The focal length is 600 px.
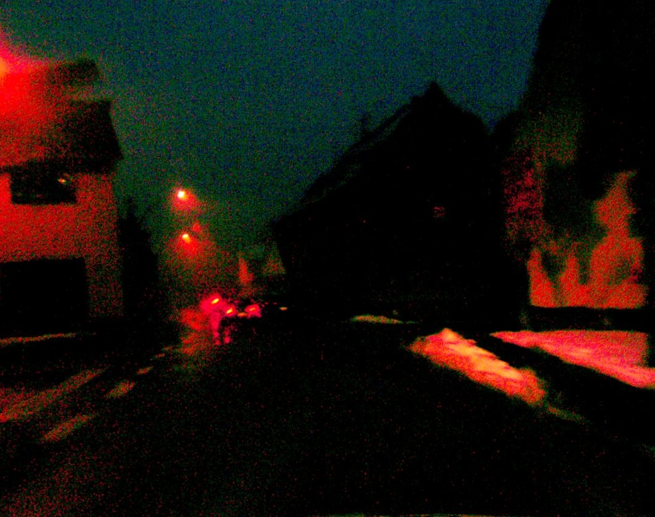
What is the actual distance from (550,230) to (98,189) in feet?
49.6

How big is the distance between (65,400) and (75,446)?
11.8 ft

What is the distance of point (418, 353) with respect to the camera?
1396 cm

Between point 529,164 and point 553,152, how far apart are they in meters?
1.54

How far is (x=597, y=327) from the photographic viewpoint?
1443cm

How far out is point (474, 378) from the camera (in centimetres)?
960

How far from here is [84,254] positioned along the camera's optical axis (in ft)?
70.5

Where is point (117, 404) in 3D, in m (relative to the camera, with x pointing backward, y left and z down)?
(-9.10, 3.01, 2.10)

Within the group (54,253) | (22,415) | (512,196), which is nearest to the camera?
(22,415)

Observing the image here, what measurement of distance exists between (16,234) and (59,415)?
1423 cm

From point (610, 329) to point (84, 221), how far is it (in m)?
17.1

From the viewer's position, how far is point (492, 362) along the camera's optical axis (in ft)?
34.3

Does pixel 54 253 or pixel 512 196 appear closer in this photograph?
pixel 512 196

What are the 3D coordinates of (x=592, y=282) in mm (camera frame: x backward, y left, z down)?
(-14527, -6716, 593)

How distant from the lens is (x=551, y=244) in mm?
16034

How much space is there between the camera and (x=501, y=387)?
28.0 feet

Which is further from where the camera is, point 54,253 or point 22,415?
point 54,253

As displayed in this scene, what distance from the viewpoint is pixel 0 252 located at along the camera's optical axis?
2062 cm

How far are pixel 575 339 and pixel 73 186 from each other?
1715cm

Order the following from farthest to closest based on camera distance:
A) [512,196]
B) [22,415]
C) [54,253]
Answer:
[54,253], [512,196], [22,415]

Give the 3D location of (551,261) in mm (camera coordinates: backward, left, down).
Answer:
(-16046, -6240, 66)

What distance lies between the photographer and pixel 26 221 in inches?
825

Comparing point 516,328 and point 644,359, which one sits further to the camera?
point 516,328
